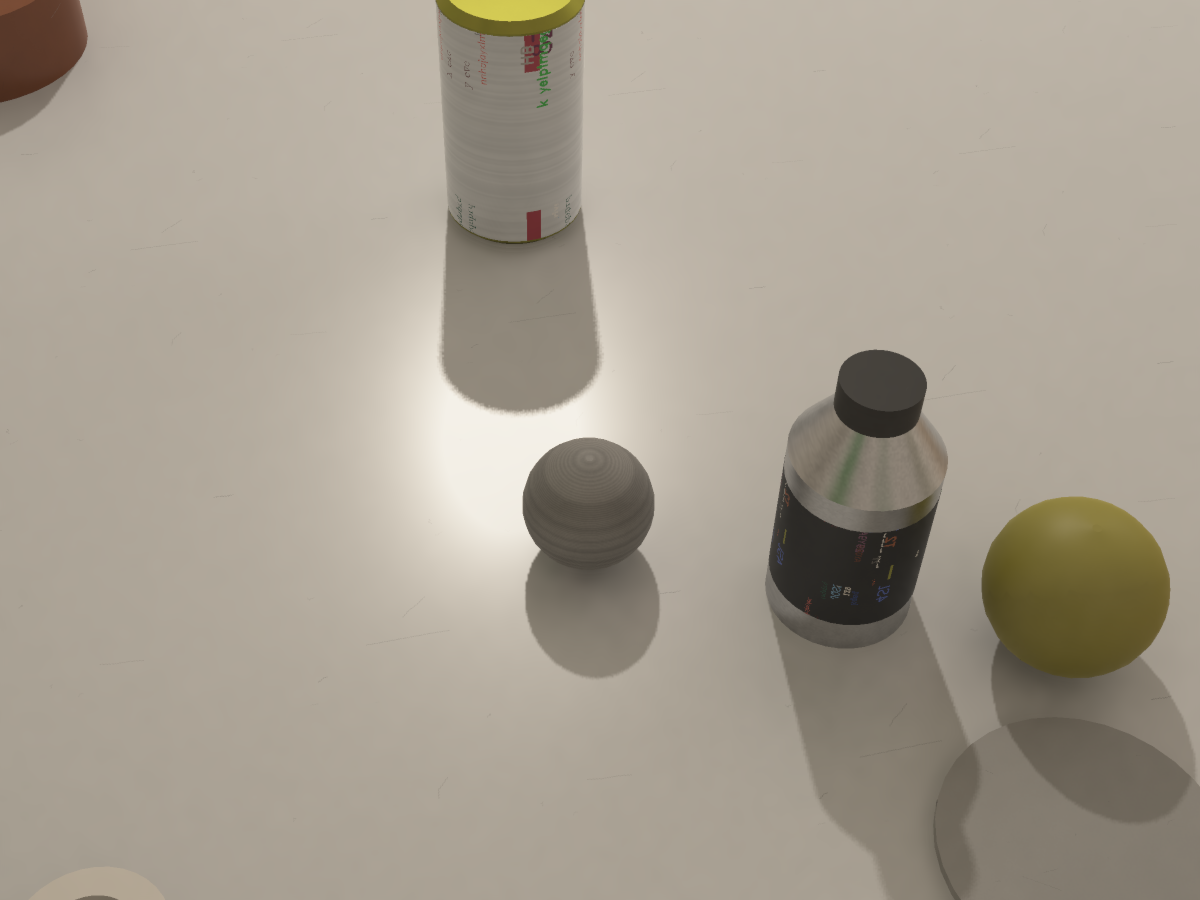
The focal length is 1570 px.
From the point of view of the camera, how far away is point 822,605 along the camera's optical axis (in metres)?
0.584

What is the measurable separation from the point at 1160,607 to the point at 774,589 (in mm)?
140

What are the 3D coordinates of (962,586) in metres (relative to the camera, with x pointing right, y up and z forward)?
(0.143, -0.054, 0.622)

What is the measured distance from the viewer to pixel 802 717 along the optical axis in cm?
57.8

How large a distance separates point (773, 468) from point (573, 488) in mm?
112

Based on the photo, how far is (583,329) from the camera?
2.359 feet

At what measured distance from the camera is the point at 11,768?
556mm

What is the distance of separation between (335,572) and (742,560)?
16.1 centimetres

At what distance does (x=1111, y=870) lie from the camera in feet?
1.753

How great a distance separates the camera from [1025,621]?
0.559 metres

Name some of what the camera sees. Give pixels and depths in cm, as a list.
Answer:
- can (512, 114): 70.0 cm

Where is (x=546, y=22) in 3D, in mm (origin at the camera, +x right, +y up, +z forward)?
(-23, 183, 674)

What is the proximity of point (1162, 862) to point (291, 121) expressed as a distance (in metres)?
0.552

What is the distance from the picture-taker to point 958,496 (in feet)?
2.147

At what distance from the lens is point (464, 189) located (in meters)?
0.741

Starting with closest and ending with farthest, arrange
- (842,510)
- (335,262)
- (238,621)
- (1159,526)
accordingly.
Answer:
(842,510) → (238,621) → (1159,526) → (335,262)

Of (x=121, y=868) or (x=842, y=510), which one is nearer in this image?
(x=121, y=868)

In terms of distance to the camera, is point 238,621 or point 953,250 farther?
point 953,250
